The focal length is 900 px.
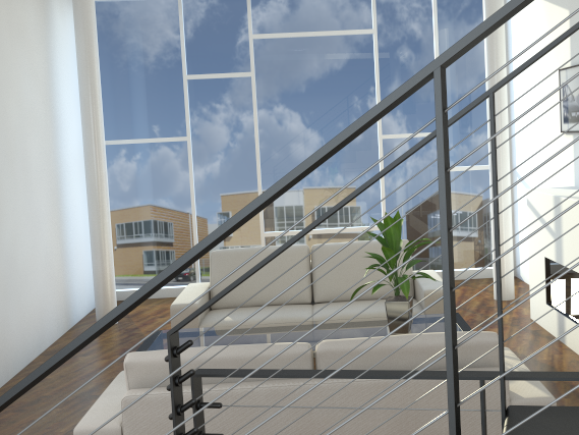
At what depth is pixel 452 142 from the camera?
7383 millimetres

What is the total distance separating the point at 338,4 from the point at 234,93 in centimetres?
111

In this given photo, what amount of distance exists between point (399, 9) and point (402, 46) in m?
0.30

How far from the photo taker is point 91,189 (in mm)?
6378

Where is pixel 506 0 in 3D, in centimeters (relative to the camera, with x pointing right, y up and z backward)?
(176, 176, -720)

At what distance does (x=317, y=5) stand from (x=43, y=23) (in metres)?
2.23

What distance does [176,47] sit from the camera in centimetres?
733

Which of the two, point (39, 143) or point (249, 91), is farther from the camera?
point (249, 91)

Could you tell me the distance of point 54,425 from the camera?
4218 mm

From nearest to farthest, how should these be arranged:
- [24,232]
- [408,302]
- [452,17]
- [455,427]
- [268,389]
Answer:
1. [455,427]
2. [268,389]
3. [408,302]
4. [24,232]
5. [452,17]

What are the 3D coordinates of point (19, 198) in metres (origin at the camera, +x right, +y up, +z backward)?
(-1.59, 0.12, -5.46)

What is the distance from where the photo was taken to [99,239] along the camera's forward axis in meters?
6.40

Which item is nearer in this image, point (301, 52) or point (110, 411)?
point (110, 411)

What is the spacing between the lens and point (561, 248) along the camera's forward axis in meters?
5.01

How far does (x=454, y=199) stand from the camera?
742 cm

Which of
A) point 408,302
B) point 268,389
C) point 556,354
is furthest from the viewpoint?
point 556,354

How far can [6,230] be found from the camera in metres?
5.19

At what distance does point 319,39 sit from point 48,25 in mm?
2152

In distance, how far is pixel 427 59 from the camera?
7.32 m

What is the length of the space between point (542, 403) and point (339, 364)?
692 mm

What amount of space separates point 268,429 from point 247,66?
476 centimetres

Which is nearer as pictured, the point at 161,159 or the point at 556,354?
the point at 556,354

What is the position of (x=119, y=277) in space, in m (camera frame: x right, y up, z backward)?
(-1.38, -0.49, -7.49)
